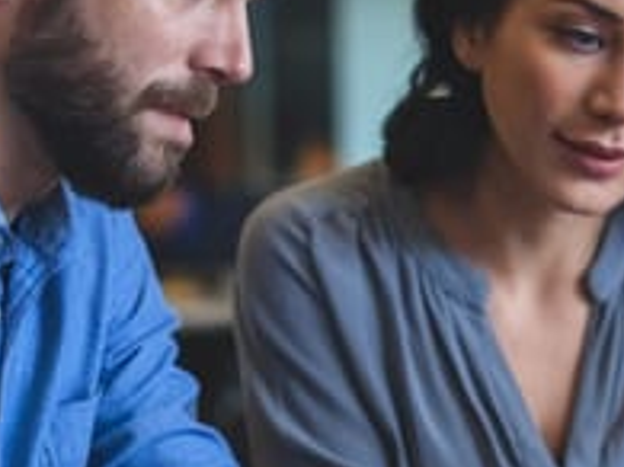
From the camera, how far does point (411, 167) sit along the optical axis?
6.57 feet

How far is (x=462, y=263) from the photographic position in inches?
76.3

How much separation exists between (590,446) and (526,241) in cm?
20

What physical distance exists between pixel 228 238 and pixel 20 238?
649 centimetres

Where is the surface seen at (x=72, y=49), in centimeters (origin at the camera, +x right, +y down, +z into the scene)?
(-14, -11, 133)

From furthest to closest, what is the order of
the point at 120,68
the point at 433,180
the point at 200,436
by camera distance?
1. the point at 433,180
2. the point at 200,436
3. the point at 120,68

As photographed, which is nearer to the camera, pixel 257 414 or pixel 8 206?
pixel 8 206

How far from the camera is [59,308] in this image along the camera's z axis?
146 cm

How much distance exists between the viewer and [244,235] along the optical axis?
1946mm

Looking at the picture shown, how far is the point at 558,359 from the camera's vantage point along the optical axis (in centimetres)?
194

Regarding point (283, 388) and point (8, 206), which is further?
point (283, 388)

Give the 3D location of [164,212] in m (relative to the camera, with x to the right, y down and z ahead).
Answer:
(-0.51, -0.07, 7.83)

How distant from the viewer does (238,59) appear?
136 cm

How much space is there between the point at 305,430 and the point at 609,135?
351 mm

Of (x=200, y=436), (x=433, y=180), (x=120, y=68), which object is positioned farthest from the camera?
(x=433, y=180)

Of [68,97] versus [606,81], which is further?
[606,81]

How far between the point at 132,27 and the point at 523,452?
67 centimetres

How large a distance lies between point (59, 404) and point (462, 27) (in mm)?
735

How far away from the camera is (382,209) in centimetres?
197

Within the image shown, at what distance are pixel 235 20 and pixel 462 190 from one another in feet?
2.26

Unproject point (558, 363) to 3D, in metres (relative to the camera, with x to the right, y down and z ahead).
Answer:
(0.21, 0.11, 1.94)

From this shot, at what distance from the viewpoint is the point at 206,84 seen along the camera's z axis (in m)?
1.36

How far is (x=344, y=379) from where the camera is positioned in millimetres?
1884
